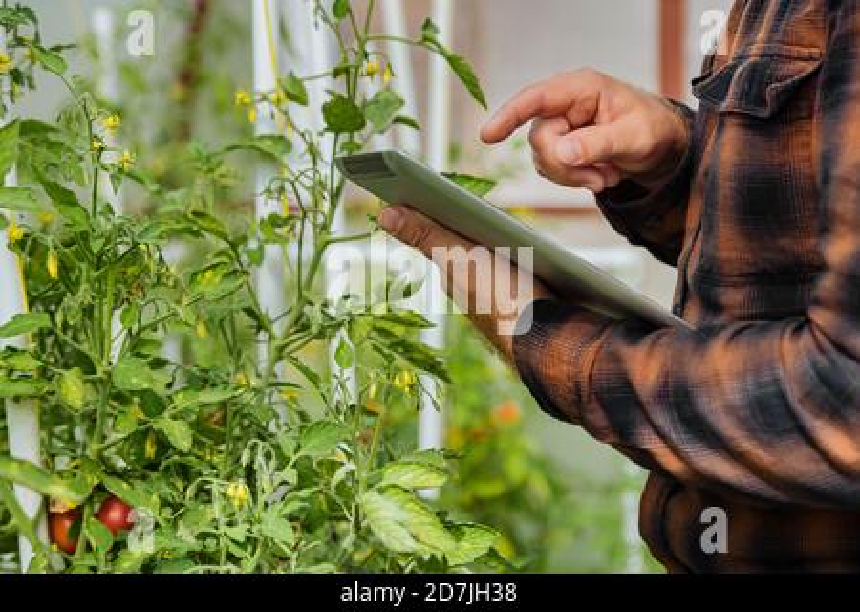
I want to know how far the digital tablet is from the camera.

1.45 m.

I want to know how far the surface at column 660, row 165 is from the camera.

1.67 m.

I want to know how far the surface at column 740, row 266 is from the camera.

1.49 m.

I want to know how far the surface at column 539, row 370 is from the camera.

1.50 m.

